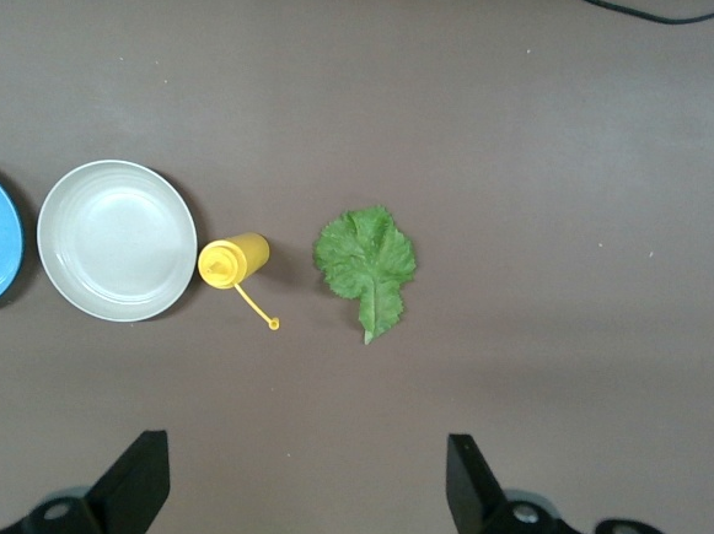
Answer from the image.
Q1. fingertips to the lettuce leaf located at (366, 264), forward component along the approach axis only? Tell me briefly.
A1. 0.423 metres or so.

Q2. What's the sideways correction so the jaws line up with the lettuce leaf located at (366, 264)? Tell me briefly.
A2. 0.043 metres to the right.

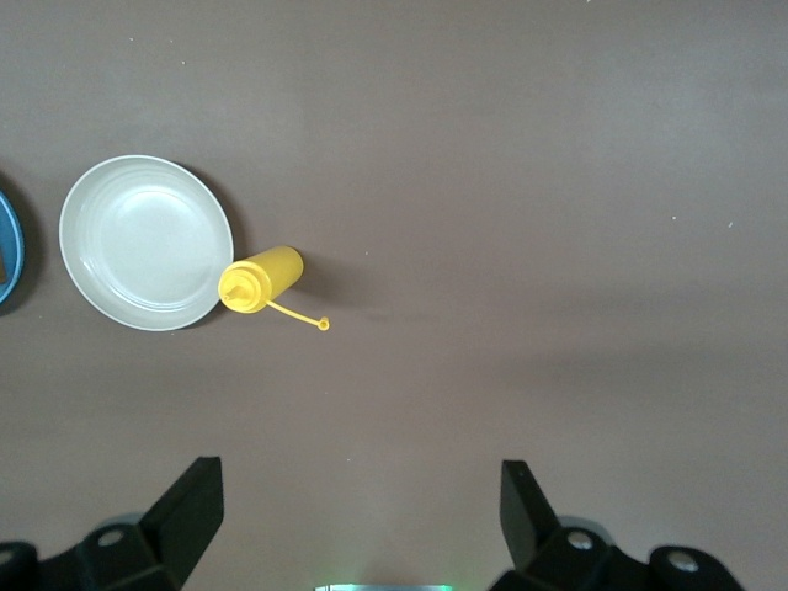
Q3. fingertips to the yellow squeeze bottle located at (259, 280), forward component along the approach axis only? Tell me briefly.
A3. 0.250 metres or so.

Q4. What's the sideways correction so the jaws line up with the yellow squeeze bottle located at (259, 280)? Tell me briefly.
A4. 0.104 metres to the left.

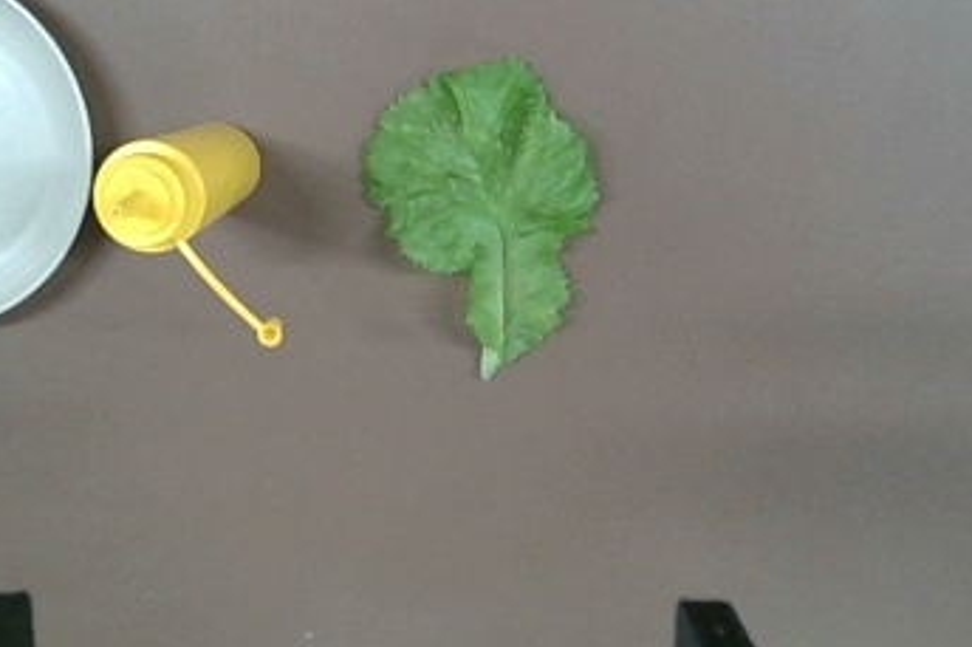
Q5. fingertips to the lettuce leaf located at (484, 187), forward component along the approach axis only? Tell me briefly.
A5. 0.421 metres or so.

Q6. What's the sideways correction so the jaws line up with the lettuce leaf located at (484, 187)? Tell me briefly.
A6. 0.040 metres to the right.

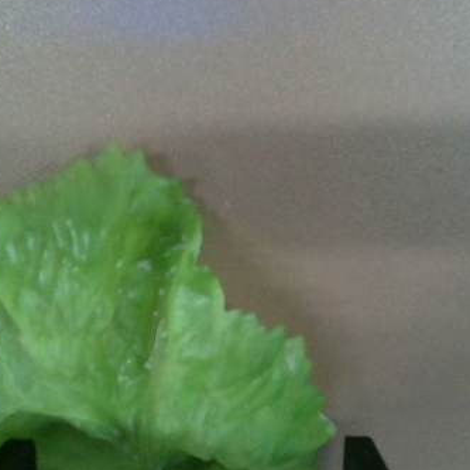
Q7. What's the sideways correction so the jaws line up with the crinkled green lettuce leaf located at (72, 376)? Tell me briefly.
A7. 0.026 metres to the left.

